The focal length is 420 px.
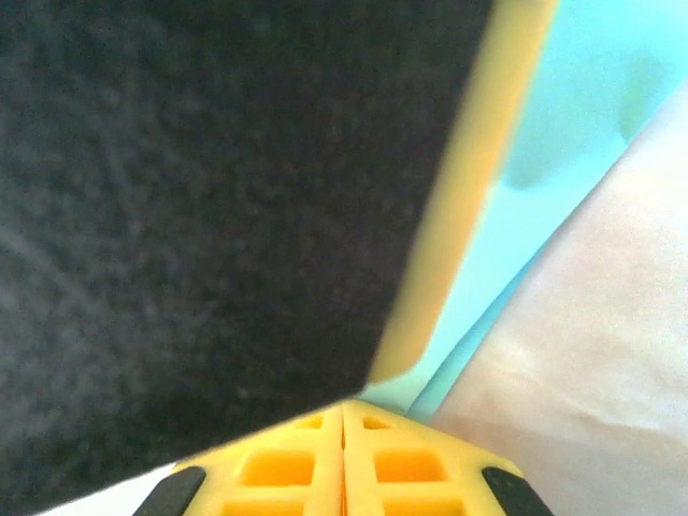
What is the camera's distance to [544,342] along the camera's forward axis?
72 millimetres

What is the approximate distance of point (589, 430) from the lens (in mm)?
70

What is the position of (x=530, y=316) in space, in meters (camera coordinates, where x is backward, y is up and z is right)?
(-0.073, -0.009, 0.032)

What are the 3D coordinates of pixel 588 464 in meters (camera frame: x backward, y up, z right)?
(-0.071, -0.034, 0.042)

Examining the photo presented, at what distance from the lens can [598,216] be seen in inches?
2.62

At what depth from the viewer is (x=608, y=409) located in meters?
0.068

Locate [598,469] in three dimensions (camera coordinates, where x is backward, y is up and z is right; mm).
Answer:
(-70, -35, 43)

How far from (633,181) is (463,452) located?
5.0 cm

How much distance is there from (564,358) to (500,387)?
0.49 inches

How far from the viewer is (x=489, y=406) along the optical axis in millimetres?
78

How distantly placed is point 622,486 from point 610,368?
0.066 feet

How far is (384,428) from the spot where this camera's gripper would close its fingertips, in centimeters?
1.8

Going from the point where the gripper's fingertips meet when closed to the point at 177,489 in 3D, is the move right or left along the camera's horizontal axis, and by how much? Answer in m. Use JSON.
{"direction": "left", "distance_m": 0.024}

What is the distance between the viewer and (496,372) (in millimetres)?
77

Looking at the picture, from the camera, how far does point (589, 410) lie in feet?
0.229

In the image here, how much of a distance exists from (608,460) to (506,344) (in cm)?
2.4

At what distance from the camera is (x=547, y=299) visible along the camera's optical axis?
0.235 ft

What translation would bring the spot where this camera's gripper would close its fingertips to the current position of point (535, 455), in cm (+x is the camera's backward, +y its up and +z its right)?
(1.8, 0.1, 3.4)

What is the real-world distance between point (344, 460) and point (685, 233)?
2.40 inches

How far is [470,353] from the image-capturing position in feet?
0.261

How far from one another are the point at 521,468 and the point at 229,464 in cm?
5.2
